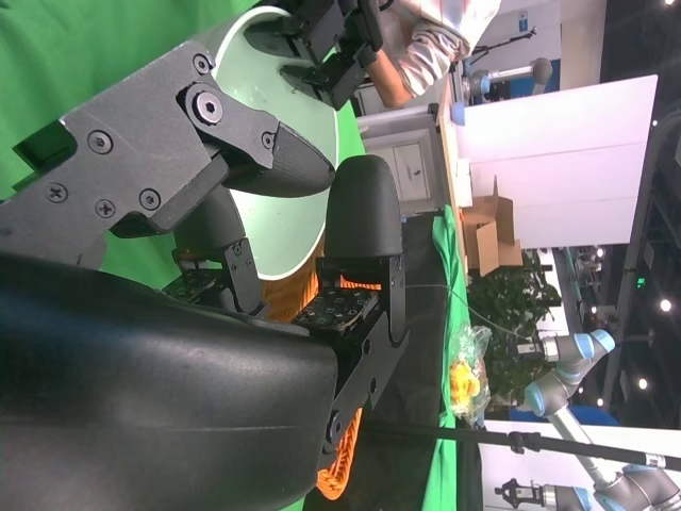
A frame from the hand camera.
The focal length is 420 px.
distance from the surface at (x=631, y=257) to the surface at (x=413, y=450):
4.3m
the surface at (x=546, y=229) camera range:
2.6m
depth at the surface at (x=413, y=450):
0.9m
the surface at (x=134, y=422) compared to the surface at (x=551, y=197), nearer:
the surface at (x=134, y=422)
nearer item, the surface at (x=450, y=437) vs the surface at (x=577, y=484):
the surface at (x=450, y=437)
